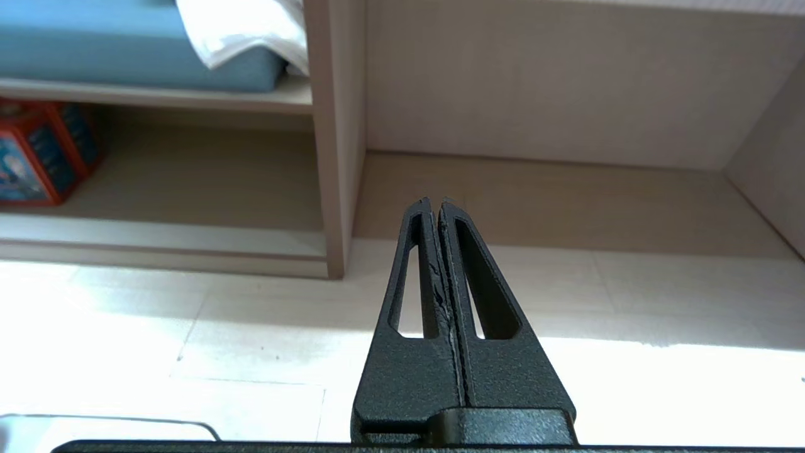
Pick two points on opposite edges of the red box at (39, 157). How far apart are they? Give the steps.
Real size ≈ 21.3 cm
Endpoints: (39, 107), (39, 204)
Size in the image = 204 − 107 = 97 px
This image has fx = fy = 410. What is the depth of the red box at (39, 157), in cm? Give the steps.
Distance = focal length × real size / size in the image = 410 × 21.3 / 97 = 90.0 cm
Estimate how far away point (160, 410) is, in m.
0.694
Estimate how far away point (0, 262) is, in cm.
89.7
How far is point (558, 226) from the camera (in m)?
1.077
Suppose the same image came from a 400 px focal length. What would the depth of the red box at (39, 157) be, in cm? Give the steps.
Distance = focal length × real size / size in the image = 400 × 21.3 / 97 = 87.8 cm
